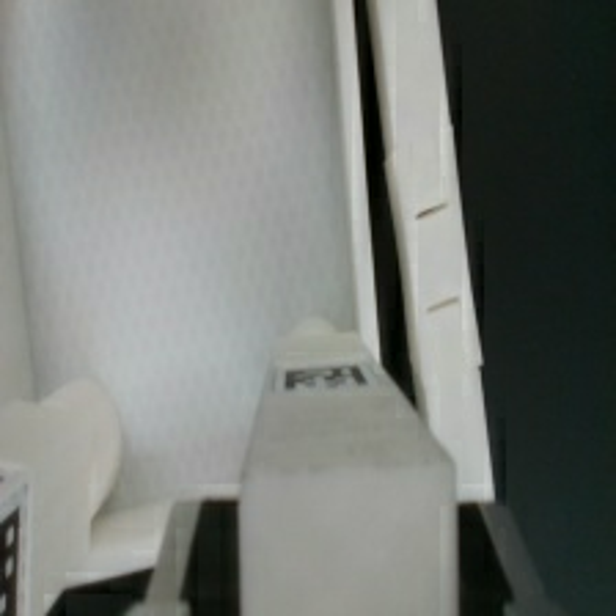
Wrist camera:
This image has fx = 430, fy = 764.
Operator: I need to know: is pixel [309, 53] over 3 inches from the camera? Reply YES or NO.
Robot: YES.
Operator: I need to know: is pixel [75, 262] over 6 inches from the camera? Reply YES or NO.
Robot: YES.
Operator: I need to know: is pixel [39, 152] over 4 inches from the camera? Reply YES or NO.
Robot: YES.
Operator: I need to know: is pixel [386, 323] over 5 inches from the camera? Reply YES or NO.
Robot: YES.
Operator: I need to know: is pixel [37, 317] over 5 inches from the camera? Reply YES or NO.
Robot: YES.
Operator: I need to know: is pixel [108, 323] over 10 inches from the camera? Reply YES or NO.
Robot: NO.
